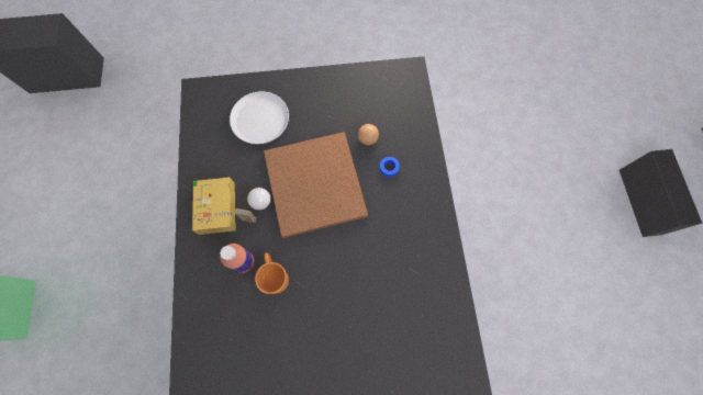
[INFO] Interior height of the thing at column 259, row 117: 1.5 centimetres
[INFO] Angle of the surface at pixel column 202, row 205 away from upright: 90°
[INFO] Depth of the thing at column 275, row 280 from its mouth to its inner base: 5.9 centimetres
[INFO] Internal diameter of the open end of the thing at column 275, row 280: 6.6 centimetres
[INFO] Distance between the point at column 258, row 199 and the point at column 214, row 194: 11.6 centimetres
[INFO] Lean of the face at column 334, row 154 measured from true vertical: 90°
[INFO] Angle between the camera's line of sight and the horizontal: 72°
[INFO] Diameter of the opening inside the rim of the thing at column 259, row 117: 16.2 centimetres
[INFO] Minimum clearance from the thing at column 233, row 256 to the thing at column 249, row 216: 7.5 centimetres
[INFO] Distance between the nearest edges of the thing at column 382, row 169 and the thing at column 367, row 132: 5.0 centimetres
